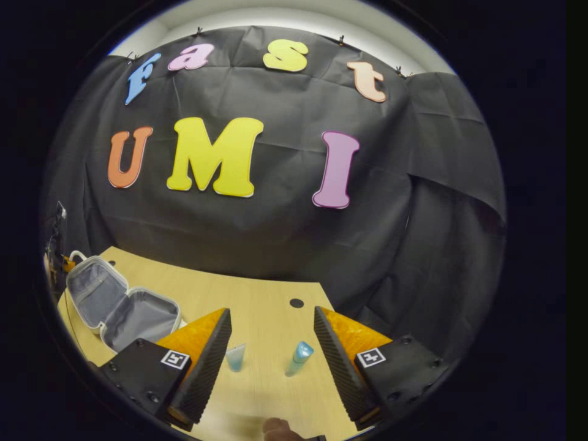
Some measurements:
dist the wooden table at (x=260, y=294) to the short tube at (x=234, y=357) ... 37 cm.
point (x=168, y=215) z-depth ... 65 cm.
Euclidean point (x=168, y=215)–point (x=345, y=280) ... 85 cm.
